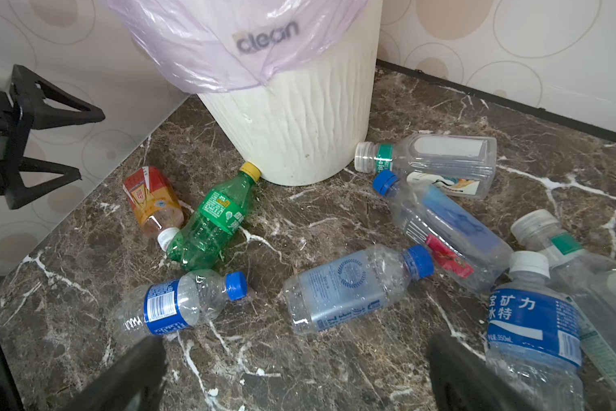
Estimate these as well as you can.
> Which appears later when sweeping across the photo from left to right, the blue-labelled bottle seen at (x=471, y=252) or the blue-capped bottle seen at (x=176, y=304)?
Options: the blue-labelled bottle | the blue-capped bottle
the blue-labelled bottle
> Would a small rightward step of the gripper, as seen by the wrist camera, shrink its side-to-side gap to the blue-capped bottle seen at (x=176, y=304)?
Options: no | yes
no
